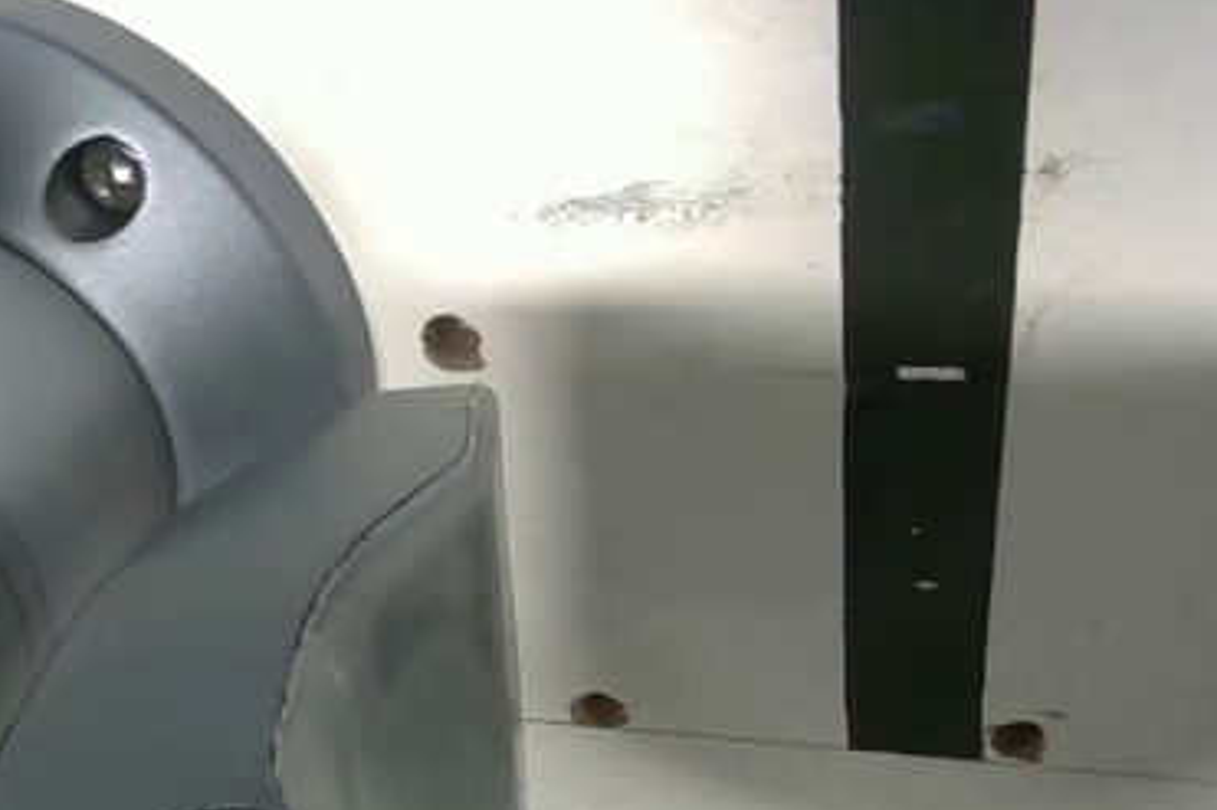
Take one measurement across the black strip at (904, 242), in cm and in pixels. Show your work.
Physical size: about 1.9 cm
Opposite edges: (844, 242), (1015, 242)
Size in the image = 1015 - 844 = 171 px
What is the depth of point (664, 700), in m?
0.207
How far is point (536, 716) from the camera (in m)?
0.217
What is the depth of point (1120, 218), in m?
0.143
